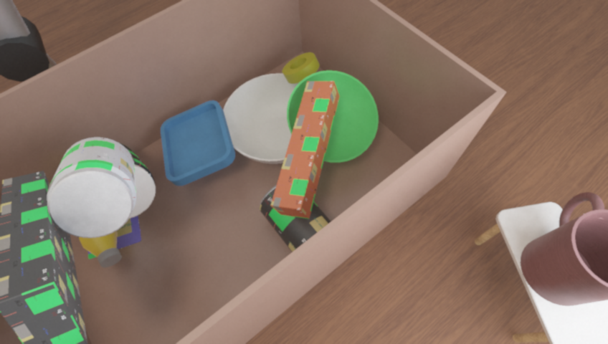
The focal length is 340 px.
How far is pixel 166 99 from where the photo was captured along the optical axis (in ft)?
1.962

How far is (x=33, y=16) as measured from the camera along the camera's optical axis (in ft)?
2.765

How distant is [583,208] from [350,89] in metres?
0.421

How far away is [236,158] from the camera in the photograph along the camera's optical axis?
625 mm

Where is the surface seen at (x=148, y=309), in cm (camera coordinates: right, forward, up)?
(-23.4, 51.4, -20.6)

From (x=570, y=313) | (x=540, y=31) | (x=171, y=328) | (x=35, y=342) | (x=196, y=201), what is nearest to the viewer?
(x=35, y=342)

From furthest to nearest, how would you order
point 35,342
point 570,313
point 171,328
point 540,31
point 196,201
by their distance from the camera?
point 540,31 → point 196,201 → point 171,328 → point 570,313 → point 35,342

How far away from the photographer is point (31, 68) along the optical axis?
0.503 m

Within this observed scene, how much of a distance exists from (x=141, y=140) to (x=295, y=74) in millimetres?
306

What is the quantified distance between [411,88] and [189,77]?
14.58 inches

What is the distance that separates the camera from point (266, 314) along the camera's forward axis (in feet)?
1.402

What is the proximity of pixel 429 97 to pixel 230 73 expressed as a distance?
36.4 cm

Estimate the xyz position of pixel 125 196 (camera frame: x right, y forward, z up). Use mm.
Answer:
(-187, 359, -26)

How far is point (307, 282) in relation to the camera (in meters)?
0.454

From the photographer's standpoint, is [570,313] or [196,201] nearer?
[570,313]

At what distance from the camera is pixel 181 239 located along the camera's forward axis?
1.837 ft

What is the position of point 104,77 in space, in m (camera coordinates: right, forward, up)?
(-0.289, 0.497, 0.138)

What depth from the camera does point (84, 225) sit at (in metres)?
0.352

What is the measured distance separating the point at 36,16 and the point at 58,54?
163 mm

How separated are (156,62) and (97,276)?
348 mm

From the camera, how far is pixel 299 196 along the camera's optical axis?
44.2cm

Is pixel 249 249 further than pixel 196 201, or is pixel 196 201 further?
pixel 196 201

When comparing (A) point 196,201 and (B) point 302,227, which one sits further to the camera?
(A) point 196,201
